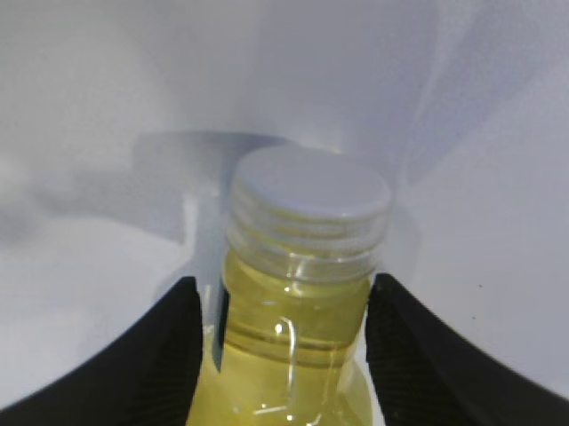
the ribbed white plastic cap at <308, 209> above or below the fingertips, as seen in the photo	above
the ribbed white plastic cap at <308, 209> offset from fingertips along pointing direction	26 millimetres
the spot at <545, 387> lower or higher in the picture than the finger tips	lower
